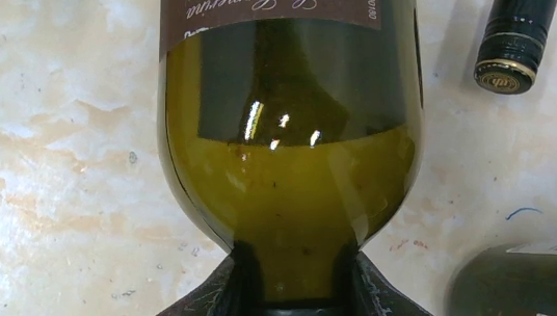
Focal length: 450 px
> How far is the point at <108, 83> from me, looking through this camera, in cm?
It's about 24.4 cm away.
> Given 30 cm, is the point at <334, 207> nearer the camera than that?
Yes.
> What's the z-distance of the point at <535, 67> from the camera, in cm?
I'd say 20.2 cm.
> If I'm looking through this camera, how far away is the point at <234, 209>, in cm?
Close to 10.6 cm.
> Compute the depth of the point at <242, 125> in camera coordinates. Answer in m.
It's 0.101 m away.
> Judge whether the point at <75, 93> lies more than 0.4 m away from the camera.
No.
